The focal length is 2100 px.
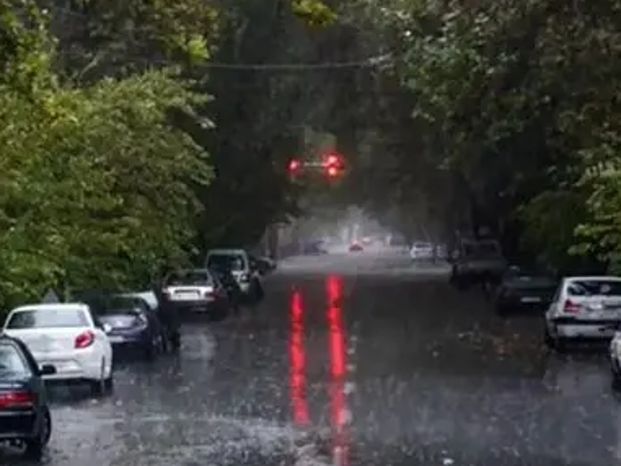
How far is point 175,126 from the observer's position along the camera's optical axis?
6107cm

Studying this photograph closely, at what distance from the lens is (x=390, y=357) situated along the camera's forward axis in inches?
1730

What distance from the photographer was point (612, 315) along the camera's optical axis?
45556 mm

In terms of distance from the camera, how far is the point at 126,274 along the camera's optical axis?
50.4 meters

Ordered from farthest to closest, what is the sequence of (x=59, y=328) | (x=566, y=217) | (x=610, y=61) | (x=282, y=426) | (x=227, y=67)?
(x=227, y=67) → (x=566, y=217) → (x=610, y=61) → (x=59, y=328) → (x=282, y=426)

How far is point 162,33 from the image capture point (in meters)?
16.9

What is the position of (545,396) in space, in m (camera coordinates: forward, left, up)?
(32.90, -3.69, -2.57)

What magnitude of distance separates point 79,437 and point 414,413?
506 cm

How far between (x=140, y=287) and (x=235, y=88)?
18586 millimetres

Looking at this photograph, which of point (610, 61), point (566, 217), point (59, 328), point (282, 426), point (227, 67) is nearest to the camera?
point (282, 426)

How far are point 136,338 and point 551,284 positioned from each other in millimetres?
19904

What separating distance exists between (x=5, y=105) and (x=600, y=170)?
1247 cm

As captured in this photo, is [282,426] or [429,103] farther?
[429,103]

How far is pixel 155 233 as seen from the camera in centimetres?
5075

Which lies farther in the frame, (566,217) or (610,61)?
(566,217)

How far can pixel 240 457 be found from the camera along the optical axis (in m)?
24.1

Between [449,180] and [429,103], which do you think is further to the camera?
[449,180]

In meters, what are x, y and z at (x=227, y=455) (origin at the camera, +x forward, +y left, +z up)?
(24.28, 0.96, -2.57)

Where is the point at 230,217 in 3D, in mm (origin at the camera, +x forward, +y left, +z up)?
(79210, 3009, 584)

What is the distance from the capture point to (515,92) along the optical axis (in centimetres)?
4659

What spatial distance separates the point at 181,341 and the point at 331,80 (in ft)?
73.7

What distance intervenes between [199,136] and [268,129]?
391 centimetres

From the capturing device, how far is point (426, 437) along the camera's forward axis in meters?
26.0
